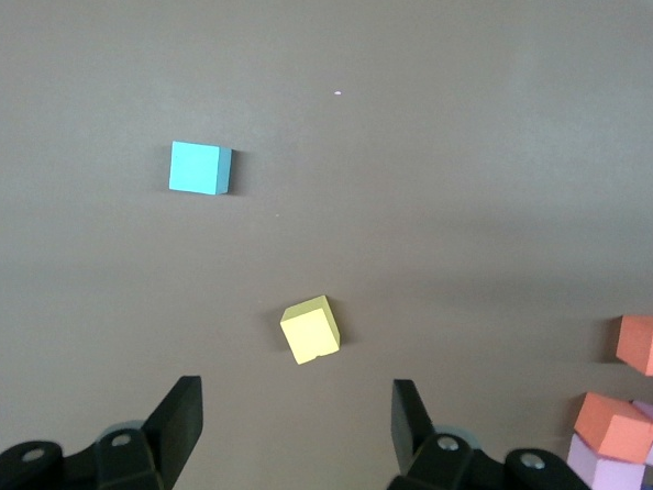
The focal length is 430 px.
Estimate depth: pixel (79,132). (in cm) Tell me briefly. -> It's roughly 58.0 cm from the lens.
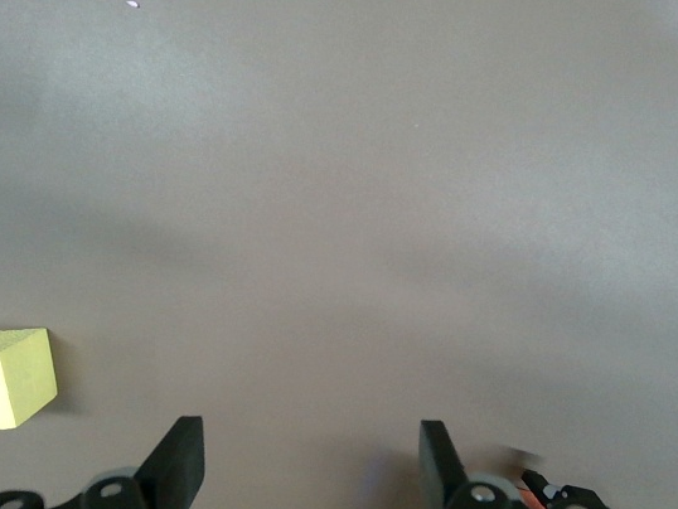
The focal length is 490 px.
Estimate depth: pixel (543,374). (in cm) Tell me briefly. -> It's roughly 42.4 cm from the lens.
